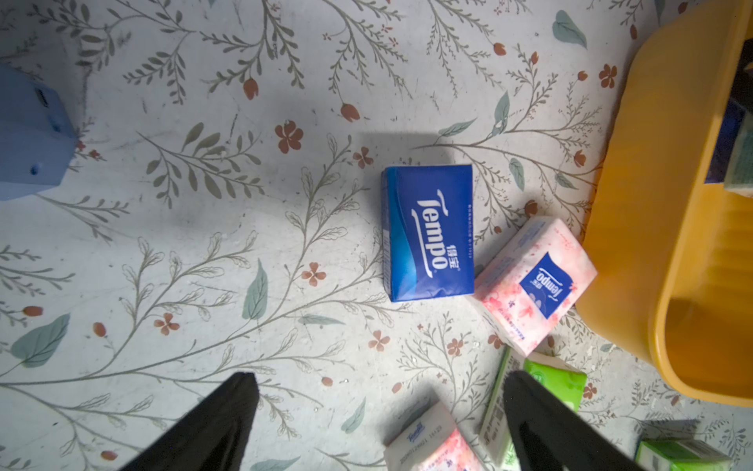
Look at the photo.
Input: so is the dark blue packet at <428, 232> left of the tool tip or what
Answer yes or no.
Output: no
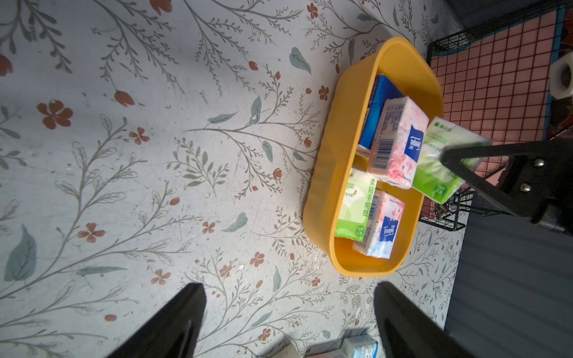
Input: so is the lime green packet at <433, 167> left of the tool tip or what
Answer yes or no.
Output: no
